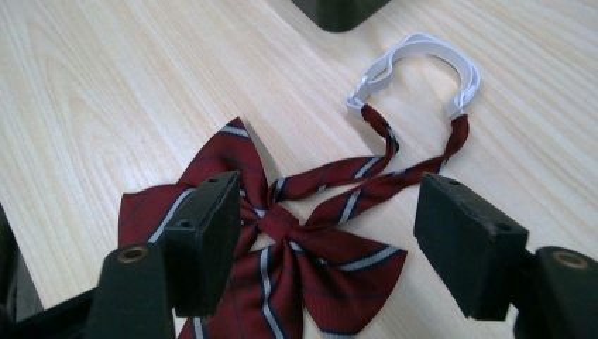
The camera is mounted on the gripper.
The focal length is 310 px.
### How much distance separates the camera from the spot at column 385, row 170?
It's about 6.8 inches away.

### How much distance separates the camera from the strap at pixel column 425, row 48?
It's about 7.3 inches away.

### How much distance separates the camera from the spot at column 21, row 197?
It's about 7.5 inches away.

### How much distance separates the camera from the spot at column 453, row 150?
It's about 6.4 inches away.

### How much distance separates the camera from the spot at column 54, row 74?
It's about 8.5 inches away.

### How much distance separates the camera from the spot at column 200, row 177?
It's about 6.9 inches away.

